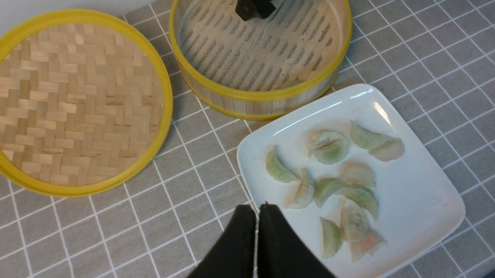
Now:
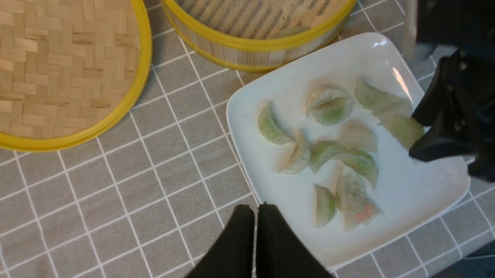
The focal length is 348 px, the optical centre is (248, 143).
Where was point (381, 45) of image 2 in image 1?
[370, 94]
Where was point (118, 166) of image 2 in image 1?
[142, 208]
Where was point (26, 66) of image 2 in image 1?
[66, 125]
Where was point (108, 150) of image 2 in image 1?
[133, 193]
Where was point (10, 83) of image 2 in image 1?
[52, 139]
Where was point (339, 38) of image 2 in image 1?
[333, 89]
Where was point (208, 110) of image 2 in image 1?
[221, 155]
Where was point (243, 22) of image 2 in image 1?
[249, 80]
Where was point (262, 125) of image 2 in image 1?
[269, 165]
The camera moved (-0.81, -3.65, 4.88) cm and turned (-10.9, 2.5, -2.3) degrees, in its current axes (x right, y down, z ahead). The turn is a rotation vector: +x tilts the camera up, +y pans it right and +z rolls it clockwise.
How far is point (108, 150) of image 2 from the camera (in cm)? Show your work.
Match in image 1: (133, 193)
Lens distortion: small
Without the rotation = (133, 193) rotated by (10.9, -2.5, 2.3) degrees = (116, 122)
Shift in y = 122 - 150 = -28 px
Pixels from centre = 122 - 143 = -21 px
Depth = (focal length × move down - pixels from centre × move ahead) / shift = (348 × (-3.65) - (-21) × 4.88) / (-28) = (-1270.2 - (-102.48)) / (-28) = -1167.72 / (-28) = 41.7 cm
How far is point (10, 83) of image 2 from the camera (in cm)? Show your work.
Match in image 1: (52, 139)
Lens distortion: small
Without the rotation = (52, 139) rotated by (10.9, -2.5, 2.3) degrees = (28, 62)
Shift in y = 62 - 83 = -21 px
Pixels from centre = 62 - 143 = -81 px
Depth = (focal length × move down - pixels from centre × move ahead) / shift = (348 × (-3.65) - (-81) × 4.88) / (-21) = (-1270.2 - (-395.28)) / (-21) = -874.92 / (-21) = 41.7 cm
